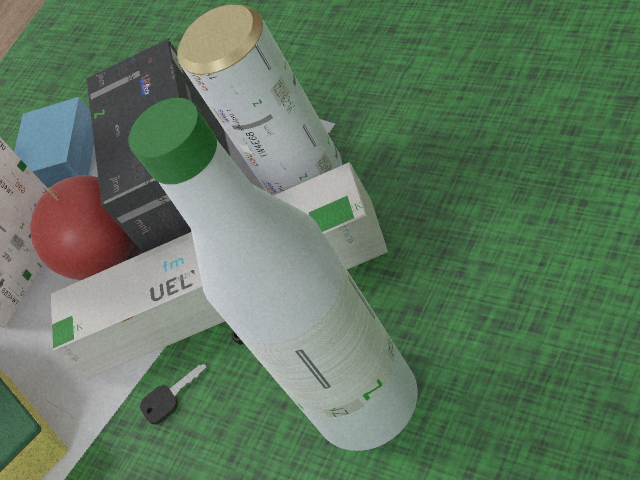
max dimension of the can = 0.12 m.
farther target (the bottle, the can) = The can.
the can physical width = 0.05 m.
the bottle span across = 0.06 m.
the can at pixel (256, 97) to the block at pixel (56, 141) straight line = 0.23 m.
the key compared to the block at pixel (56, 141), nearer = The key.
